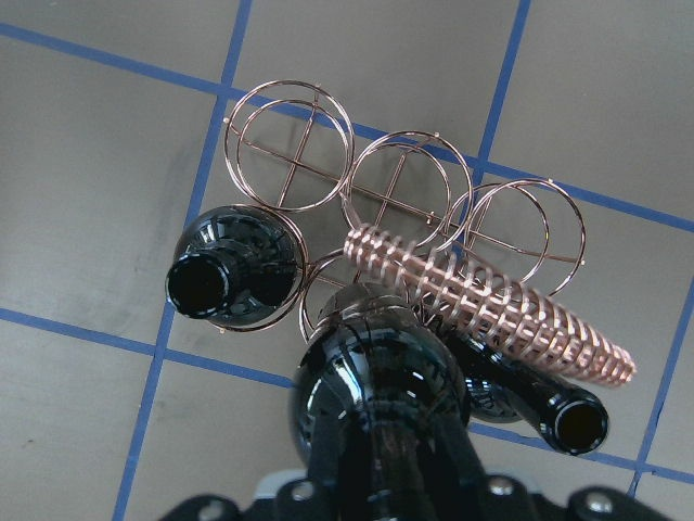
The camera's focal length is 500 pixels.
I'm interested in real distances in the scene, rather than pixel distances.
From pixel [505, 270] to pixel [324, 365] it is 309 millimeters.
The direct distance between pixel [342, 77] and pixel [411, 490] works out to 384 millimeters.
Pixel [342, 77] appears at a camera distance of 439 millimeters.
